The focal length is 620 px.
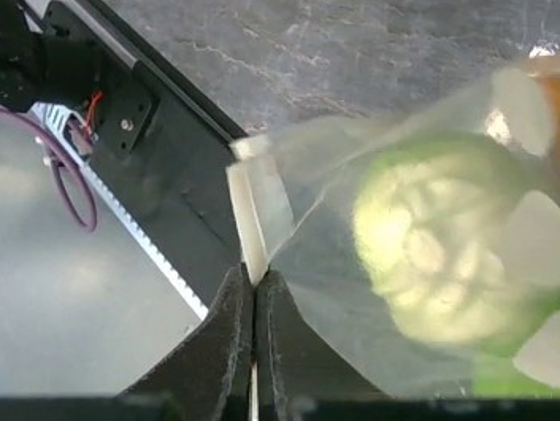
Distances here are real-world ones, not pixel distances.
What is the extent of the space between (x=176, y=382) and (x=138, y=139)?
48.6 cm

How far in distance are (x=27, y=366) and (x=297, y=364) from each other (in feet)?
2.195

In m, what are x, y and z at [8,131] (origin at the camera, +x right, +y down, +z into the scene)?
(-0.308, -0.090, 0.693)

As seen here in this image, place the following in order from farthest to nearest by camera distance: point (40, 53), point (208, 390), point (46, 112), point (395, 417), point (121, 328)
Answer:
point (46, 112), point (121, 328), point (40, 53), point (208, 390), point (395, 417)

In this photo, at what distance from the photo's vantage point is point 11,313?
69.8 cm

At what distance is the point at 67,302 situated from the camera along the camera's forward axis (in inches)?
24.74

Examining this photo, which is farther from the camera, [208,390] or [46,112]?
[46,112]

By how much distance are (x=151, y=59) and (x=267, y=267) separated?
1.478ft

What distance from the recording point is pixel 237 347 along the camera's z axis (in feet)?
0.315

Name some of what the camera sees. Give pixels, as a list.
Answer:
- zipper [246,196]

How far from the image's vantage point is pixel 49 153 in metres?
0.640

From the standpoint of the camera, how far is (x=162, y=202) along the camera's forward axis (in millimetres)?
535

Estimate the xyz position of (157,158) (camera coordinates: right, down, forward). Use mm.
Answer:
(-106, -46, 538)

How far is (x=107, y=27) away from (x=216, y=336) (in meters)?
0.541

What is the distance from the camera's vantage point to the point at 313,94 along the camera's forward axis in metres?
0.439

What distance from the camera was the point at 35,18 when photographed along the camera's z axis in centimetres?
65.6

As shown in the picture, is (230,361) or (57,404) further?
(230,361)

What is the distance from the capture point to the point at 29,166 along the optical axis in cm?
66.9
